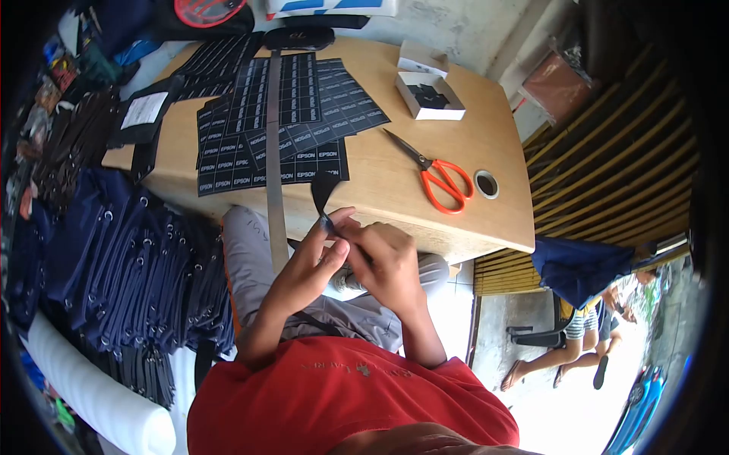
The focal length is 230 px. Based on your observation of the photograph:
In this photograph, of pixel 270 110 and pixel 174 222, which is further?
pixel 174 222

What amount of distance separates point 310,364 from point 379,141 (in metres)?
0.40

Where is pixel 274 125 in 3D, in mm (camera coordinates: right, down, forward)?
(-155, -211, 420)

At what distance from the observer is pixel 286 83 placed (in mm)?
458

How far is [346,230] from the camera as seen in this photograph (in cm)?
24.7

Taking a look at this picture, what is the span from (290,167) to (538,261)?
0.79 metres

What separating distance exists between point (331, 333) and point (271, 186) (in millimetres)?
344

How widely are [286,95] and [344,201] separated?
0.963 feet

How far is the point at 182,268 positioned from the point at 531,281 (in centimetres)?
129.6

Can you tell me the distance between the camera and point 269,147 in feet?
1.32

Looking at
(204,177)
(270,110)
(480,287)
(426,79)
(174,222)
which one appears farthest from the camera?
(480,287)

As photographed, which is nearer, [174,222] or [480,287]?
[174,222]

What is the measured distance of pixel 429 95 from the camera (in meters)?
0.48

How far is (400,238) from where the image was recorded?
25.1 centimetres

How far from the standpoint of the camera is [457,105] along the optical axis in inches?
19.04

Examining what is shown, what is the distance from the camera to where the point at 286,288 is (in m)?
0.25

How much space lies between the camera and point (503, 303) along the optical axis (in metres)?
1.12

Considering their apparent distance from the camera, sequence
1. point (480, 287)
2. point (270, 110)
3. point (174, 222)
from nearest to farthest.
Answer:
point (270, 110)
point (174, 222)
point (480, 287)

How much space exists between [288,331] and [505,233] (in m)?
0.50

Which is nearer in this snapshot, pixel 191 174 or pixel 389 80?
pixel 191 174

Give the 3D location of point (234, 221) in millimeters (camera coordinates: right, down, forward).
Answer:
(-319, -23, 580)

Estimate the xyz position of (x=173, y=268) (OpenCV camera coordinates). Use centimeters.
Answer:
(-60.1, 13.2, 61.4)

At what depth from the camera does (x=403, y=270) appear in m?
0.23
